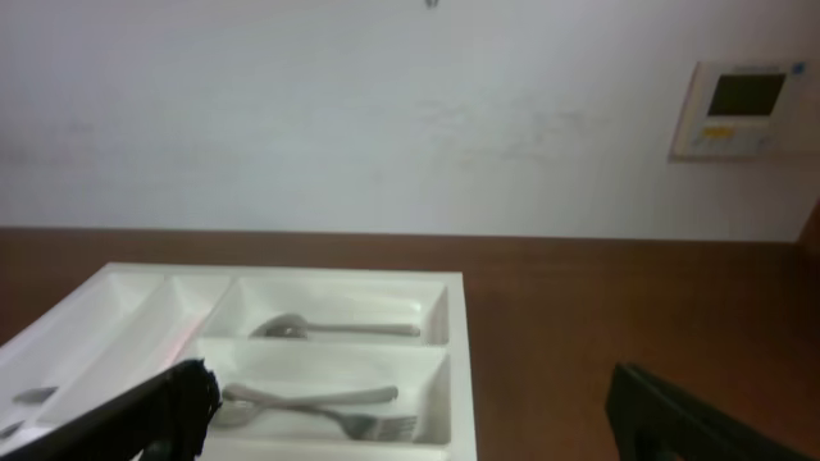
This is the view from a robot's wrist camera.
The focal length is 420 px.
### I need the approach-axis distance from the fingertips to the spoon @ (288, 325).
29.9 cm

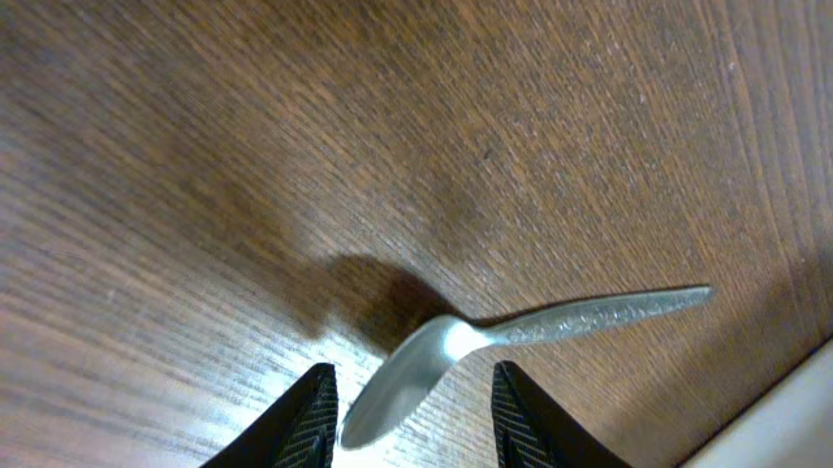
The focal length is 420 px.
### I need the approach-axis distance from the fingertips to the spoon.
1.9 cm

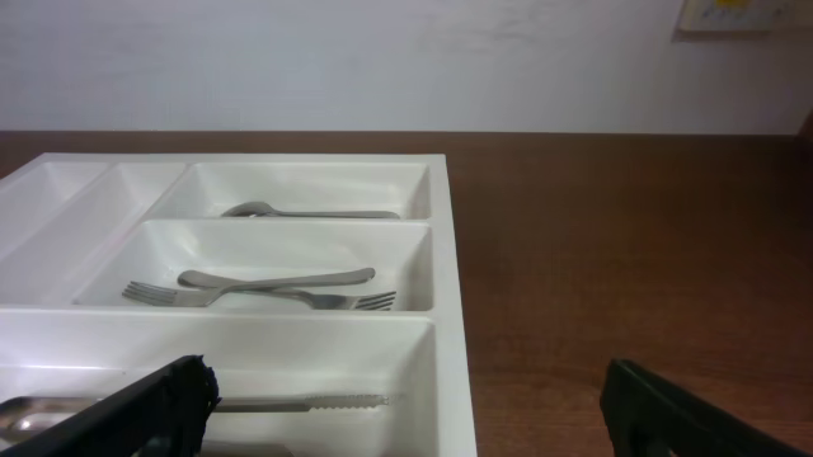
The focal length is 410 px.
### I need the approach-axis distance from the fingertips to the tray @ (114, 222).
29.4 cm

